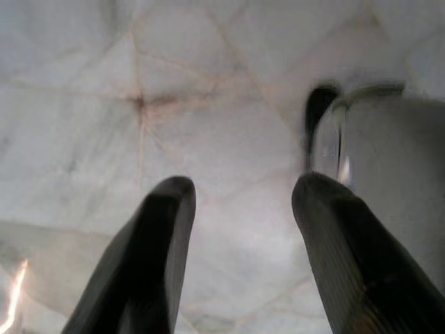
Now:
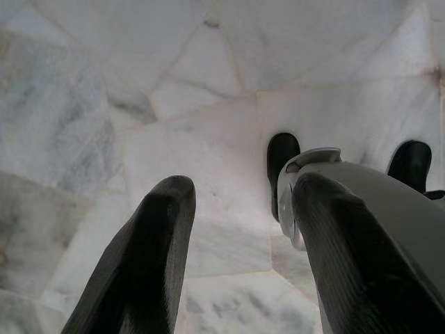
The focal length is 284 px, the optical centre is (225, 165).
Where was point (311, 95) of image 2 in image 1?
hidden
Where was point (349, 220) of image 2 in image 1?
on the gripper
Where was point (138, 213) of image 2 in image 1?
on the gripper
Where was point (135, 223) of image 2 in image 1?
on the gripper
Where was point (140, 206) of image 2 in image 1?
on the gripper
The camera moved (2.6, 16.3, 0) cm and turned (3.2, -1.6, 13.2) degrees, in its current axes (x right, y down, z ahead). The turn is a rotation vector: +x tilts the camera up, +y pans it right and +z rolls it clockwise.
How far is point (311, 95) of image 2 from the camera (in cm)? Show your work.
Match in image 1: hidden, so can't triangulate
Estimated depth ≈ 61.3 cm
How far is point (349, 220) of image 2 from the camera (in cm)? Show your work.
Match in image 1: it moves with the camera, so can't triangulate
Estimated depth ≈ 6.8 cm
